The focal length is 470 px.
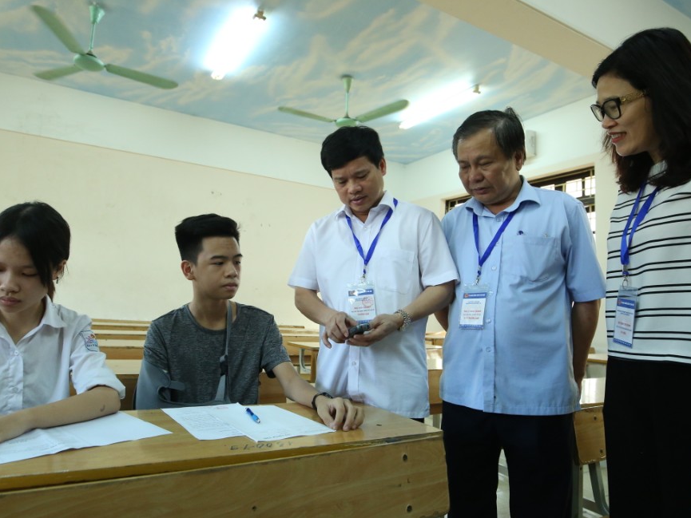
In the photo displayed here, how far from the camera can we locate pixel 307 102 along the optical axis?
19.7 ft

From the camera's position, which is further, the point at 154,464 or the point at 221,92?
the point at 221,92

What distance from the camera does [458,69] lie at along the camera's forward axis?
203 inches

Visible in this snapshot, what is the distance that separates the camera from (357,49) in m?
4.75

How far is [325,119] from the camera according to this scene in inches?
216

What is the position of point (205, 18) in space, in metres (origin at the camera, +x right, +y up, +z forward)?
(-1.30, 2.21, 4.27)

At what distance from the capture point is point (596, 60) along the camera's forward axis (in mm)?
3559

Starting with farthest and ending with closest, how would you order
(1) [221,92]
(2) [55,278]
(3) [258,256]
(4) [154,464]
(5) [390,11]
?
(3) [258,256] > (1) [221,92] > (5) [390,11] > (2) [55,278] > (4) [154,464]

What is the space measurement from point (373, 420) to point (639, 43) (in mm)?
1015

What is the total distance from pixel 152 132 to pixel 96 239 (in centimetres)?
169

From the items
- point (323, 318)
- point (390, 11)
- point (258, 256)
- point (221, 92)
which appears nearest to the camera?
point (323, 318)

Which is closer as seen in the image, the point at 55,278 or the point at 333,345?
the point at 55,278

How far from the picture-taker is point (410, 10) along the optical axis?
13.6 ft

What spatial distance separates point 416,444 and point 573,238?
0.82 m

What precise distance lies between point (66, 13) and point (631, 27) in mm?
4769

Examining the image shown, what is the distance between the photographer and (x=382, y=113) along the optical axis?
512cm

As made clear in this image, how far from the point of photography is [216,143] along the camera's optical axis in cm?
684

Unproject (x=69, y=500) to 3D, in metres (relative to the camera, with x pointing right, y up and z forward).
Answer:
(-0.40, -0.35, 0.66)

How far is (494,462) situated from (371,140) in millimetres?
1014

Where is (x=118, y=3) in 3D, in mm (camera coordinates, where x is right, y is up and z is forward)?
(-2006, 2251, 4037)

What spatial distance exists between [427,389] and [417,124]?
5743mm

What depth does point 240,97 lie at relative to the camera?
5977 mm
